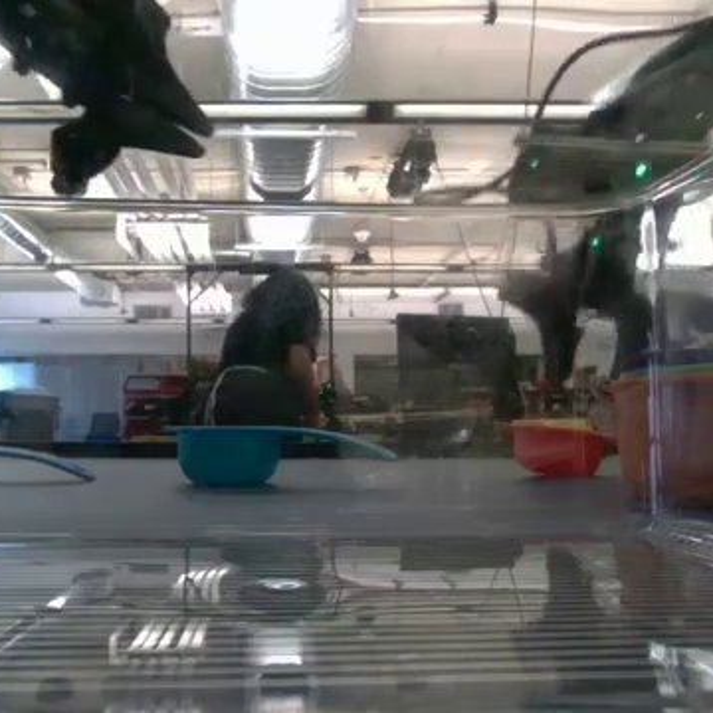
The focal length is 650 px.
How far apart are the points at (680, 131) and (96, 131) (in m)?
0.457
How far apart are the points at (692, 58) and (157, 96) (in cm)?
39.6
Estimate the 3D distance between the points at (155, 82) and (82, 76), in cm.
5.8
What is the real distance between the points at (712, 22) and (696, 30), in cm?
1.3
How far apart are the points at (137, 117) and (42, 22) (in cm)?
8.6
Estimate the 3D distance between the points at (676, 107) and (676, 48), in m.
0.046
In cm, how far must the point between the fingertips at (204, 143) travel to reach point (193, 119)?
2.2
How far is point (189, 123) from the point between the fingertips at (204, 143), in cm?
2.2
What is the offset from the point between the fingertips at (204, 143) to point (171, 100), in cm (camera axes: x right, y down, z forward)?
-2.1, -2.2, -2.5
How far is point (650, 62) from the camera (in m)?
0.498
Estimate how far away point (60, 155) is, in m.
0.505
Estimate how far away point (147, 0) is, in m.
0.495
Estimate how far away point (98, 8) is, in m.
0.406
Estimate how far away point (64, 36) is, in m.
0.442
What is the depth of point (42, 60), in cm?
45.3
